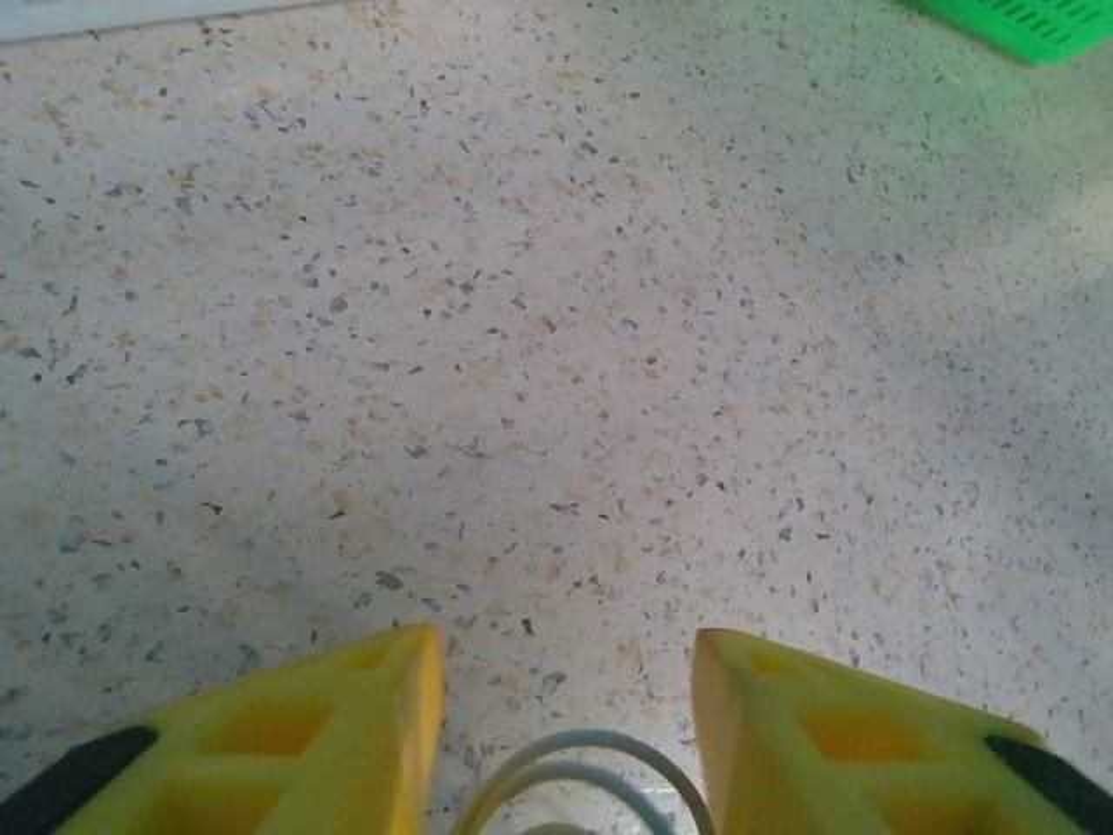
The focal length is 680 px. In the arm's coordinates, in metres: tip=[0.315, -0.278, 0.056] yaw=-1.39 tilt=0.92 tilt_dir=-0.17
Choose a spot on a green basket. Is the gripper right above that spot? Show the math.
Green basket: pixel (1040, 30)
Going straight down, the gripper lands at: (475, 668)
Offset right in the picture ≈ 0.212 m
Offset up in the picture ≈ 0.239 m
Picture right, in the arm's axes = (cos(yaw), sin(yaw)) = (cos(-1.39), sin(-1.39)) = (0.180, -0.984)
Picture up, in the arm's axes = (-sin(yaw), cos(yaw)) = (0.984, 0.180)
Move = offset right × picture right + offset up × picture up = 0.212 × (0.180, -0.984) + 0.239 × (0.984, 0.180) = (0.273, -0.166) m
Target = tip + move = (0.315, -0.278) + (0.273, -0.166) = (0.588, -0.444) m
Distance to move = √(0.273² + (-0.166)²) = 0.320 m
Lined up (within 0.02 m)? 0.320 ≥ 0.02, so no
